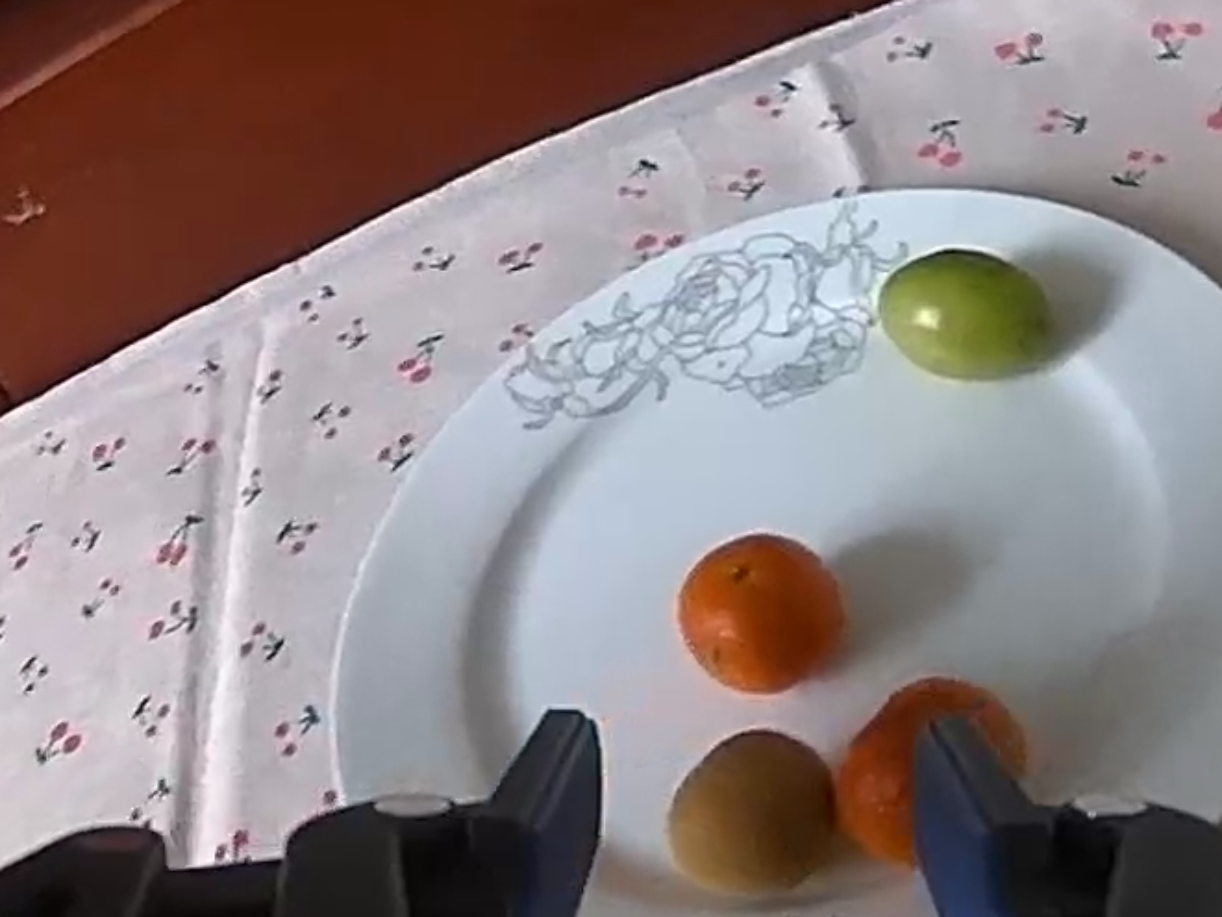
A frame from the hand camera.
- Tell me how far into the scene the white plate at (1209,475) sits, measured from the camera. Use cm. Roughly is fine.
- About 25cm.
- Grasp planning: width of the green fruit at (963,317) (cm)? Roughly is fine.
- About 4cm.
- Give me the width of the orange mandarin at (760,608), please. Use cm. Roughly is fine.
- About 3cm.
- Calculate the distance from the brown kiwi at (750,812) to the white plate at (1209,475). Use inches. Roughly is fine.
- About 4in.
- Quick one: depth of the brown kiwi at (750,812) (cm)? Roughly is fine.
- About 22cm.
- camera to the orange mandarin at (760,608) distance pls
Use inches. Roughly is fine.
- About 10in.
